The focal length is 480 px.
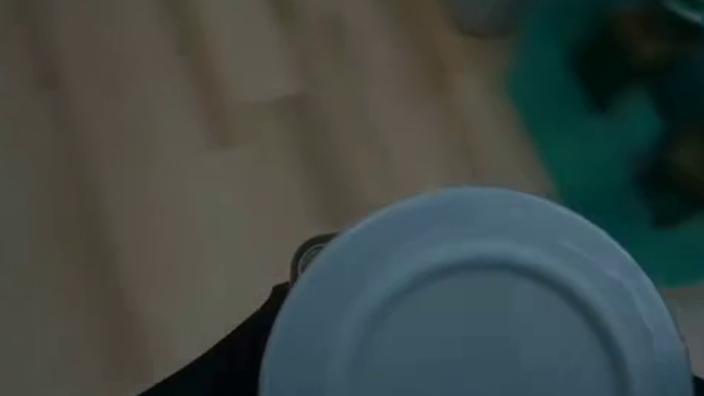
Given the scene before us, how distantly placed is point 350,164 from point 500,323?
256 millimetres

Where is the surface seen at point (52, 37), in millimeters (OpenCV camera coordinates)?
(-185, -99, 311)

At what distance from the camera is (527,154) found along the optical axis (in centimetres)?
33.2

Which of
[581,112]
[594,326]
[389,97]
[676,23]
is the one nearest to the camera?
[594,326]

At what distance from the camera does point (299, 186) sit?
11.80 inches

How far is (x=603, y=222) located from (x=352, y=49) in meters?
0.200

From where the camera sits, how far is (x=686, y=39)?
259mm

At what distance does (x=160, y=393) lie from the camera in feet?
0.205

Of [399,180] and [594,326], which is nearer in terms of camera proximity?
[594,326]

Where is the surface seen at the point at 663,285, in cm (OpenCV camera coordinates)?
(17.4, 4.8, 26.1)

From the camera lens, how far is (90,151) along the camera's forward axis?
28.9 centimetres

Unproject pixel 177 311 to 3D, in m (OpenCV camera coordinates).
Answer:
(-0.095, 0.062, 0.264)

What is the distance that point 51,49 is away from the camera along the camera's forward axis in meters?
0.308

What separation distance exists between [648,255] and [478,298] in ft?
0.864

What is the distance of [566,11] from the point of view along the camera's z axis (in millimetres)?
308

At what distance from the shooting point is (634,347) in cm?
5.5

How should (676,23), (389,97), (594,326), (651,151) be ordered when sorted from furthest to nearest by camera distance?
(389,97)
(651,151)
(676,23)
(594,326)

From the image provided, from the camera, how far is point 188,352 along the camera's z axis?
258 millimetres

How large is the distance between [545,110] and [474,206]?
0.951 ft

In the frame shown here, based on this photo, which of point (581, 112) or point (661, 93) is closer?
point (581, 112)

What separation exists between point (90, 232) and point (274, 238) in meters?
0.101

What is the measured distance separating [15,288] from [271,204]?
140mm

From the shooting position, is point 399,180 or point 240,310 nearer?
point 240,310
